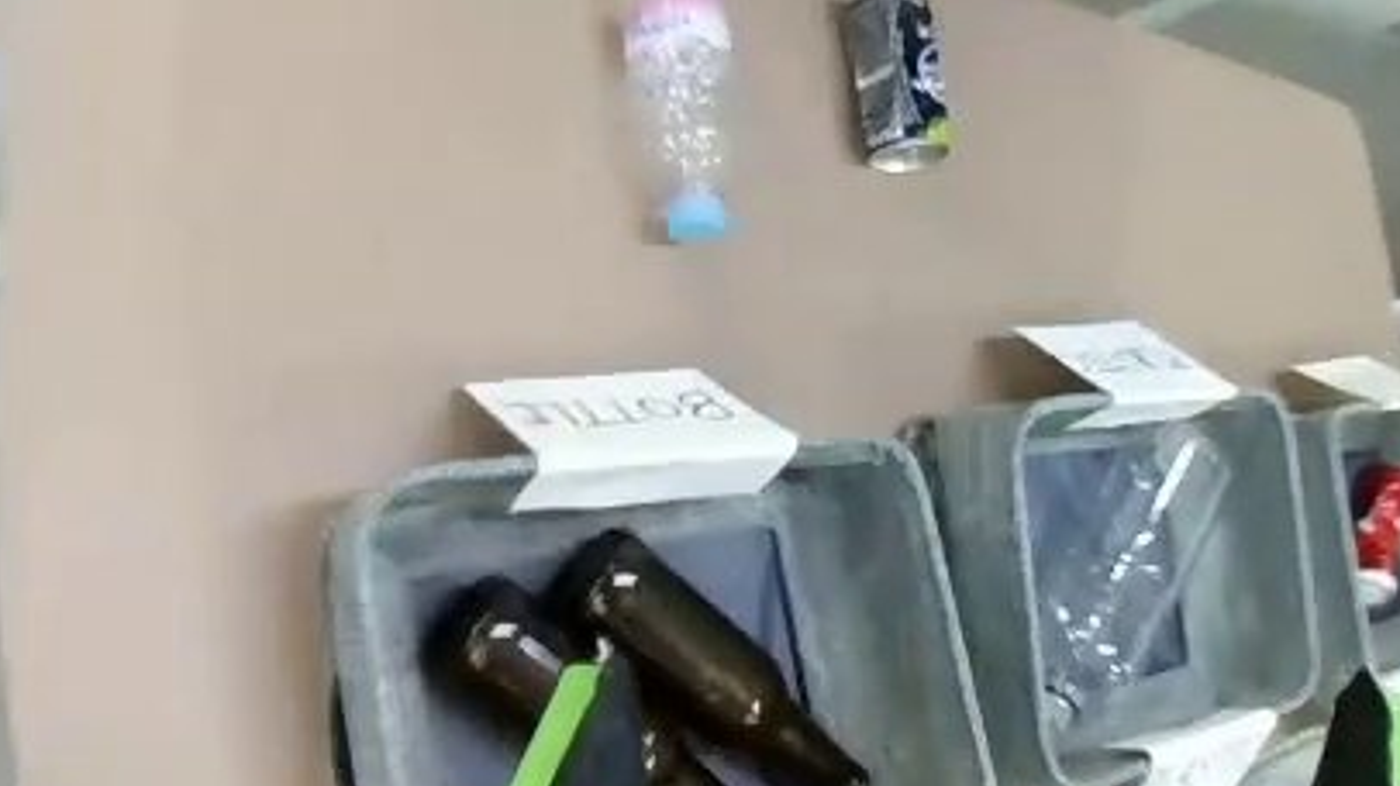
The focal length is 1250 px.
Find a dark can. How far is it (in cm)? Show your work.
Pixel: (894, 53)
Opposite edges: (854, 84), (939, 70)
Apparent size = √((939 − 854)² + (84 − 70)²) = 86 px
Real size ≈ 5.4 cm
Distance from the camera = focal length × real size ÷ apparent size = 1250 × 5.4 ÷ 86 = 78.5 cm
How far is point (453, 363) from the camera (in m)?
0.58
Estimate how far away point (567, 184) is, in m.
0.64
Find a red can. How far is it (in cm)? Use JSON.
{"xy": [1384, 494], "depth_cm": 104.6}
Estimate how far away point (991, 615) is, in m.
0.68
